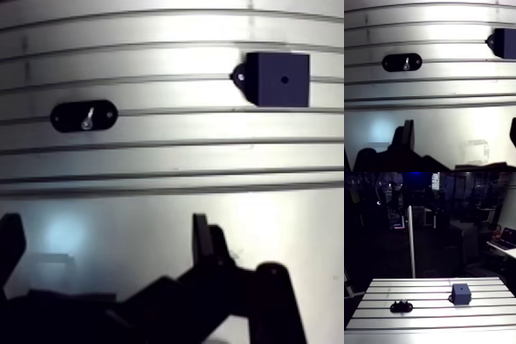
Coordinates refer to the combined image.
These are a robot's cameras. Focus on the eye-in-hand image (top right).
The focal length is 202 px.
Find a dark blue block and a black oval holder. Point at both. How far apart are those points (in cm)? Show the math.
Dark blue block: pixel (513, 43), depth ≈ 43.6 cm
Black oval holder: pixel (402, 63), depth ≈ 50.5 cm
Offset in the image plane ≈ 27.1 cm
Depth offset = 50.5 - 43.6 = 6.9 cm
Total distance = √(offset in the image plane² + depth offset²) = √(27.1² + 6.9²) = 28.0 cm
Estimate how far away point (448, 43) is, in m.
0.509
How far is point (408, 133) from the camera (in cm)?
14.0
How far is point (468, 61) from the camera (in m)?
0.526
